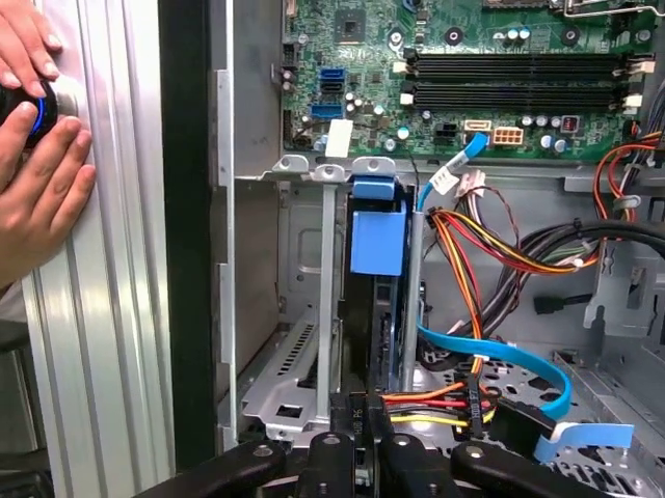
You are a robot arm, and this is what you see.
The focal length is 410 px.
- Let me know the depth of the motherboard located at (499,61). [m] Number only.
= 0.271
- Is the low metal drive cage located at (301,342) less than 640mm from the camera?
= Yes
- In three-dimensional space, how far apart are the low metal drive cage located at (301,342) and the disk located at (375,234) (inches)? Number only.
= 5.6
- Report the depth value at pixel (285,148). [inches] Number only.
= 12.1
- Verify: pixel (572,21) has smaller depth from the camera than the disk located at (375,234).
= No
